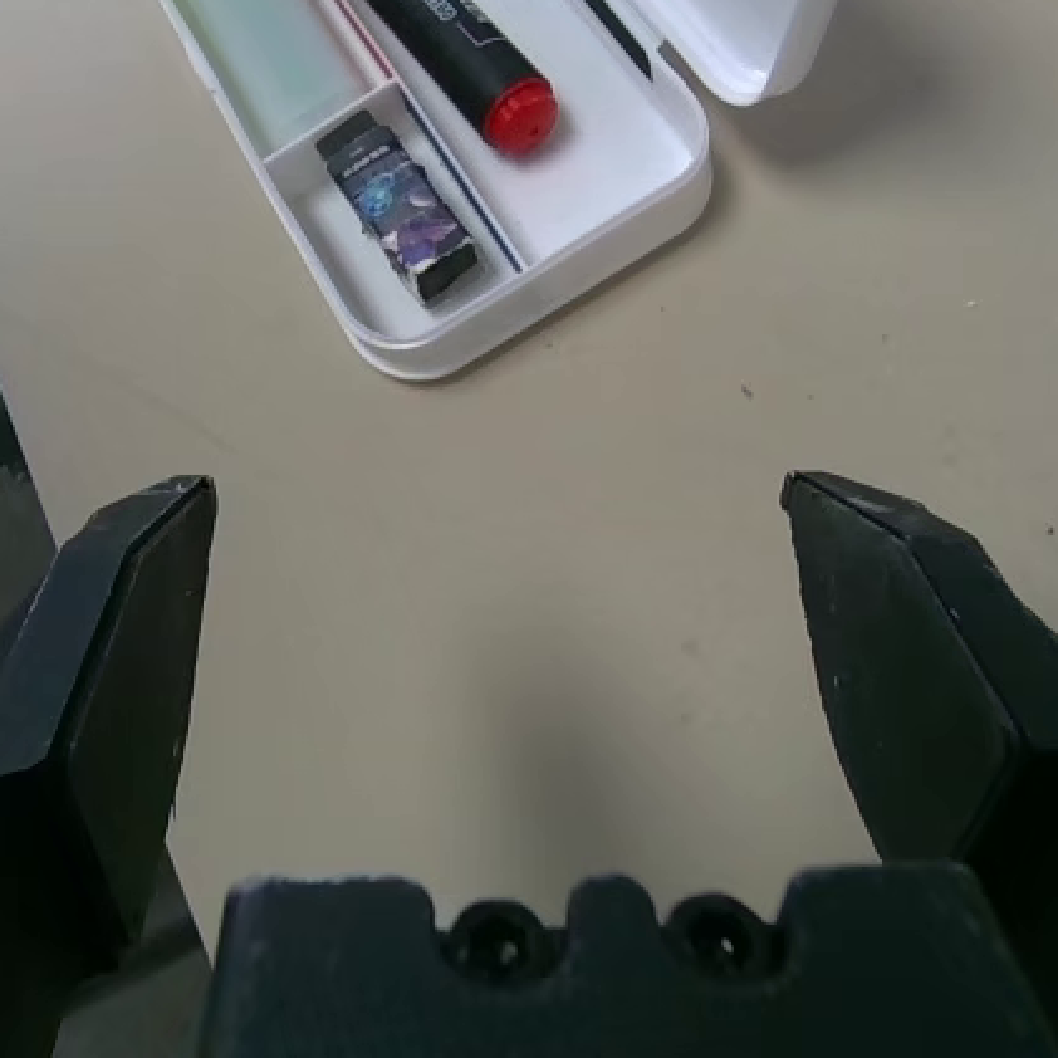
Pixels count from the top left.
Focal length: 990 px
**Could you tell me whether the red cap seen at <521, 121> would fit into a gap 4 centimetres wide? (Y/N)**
Y

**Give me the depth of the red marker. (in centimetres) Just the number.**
21.3

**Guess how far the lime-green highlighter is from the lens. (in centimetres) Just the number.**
24.0

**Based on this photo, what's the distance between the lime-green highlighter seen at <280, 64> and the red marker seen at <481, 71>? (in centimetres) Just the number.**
5.6

